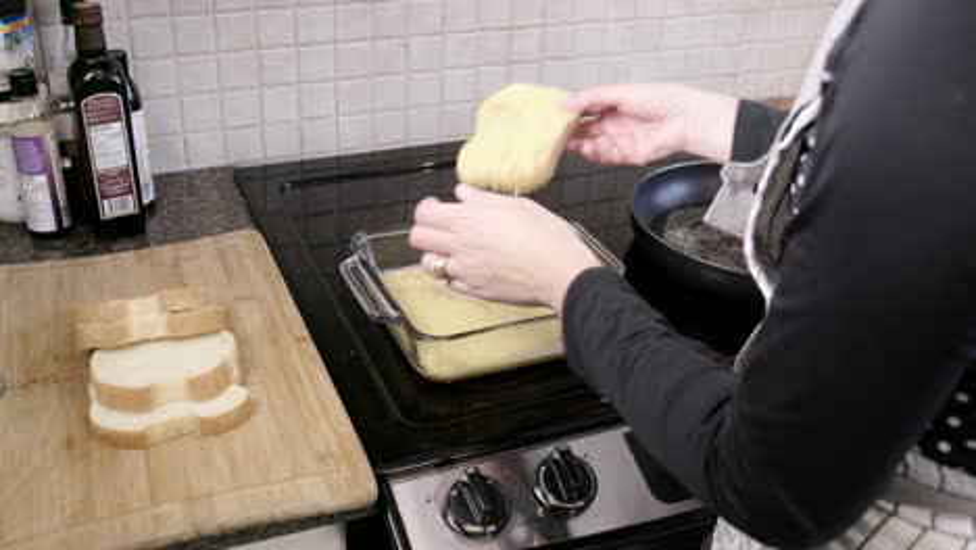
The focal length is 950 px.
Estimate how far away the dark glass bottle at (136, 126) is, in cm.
120.6
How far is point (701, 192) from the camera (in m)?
1.18
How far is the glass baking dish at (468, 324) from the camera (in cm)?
97.6
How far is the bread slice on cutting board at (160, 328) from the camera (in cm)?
94.3
